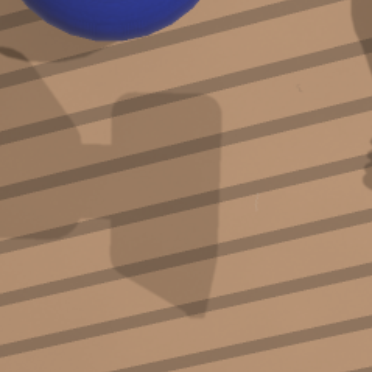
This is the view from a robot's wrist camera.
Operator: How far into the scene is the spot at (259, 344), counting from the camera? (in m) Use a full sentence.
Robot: Seen from the camera, the spot at (259, 344) lies at a depth of 0.172 m.
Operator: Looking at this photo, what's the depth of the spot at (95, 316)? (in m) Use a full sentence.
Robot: The camera is separated from the spot at (95, 316) by 0.167 m.
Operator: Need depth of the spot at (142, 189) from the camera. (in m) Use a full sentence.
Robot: From the lens, the spot at (142, 189) is about 0.161 m away.
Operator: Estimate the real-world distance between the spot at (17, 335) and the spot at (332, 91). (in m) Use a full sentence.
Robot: As the crow flies, the spot at (17, 335) to the spot at (332, 91) is 0.082 m.
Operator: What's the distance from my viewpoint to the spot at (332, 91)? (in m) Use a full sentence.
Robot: The spot at (332, 91) lies at roughly 0.160 m from the camera.
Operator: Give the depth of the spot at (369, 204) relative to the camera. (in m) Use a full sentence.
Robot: The spot at (369, 204) lies at roughly 0.166 m from the camera.
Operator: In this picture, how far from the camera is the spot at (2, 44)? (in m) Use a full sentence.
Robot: The depth at the spot at (2, 44) is 0.152 m.
